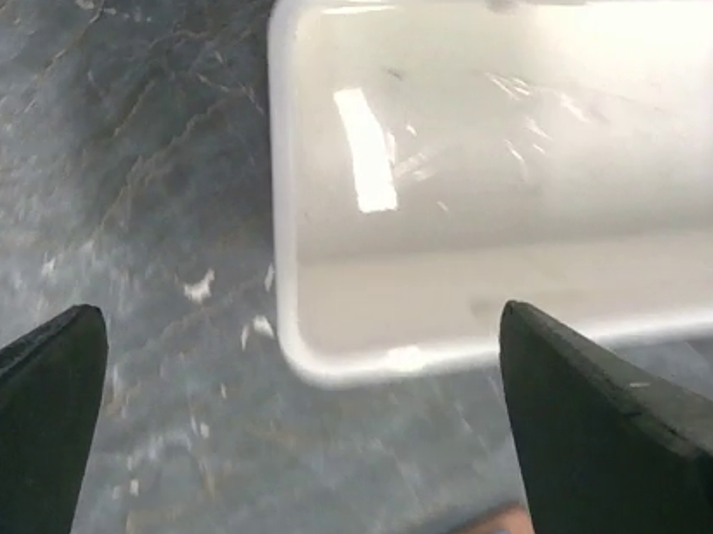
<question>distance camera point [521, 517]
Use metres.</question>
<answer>0.304 metres.</answer>
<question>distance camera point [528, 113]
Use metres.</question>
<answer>0.242 metres.</answer>
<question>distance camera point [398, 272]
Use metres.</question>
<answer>0.242 metres.</answer>
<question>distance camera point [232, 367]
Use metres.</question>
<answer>0.251 metres.</answer>
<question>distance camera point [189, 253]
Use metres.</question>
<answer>0.233 metres.</answer>
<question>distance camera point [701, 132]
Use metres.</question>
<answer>0.262 metres.</answer>
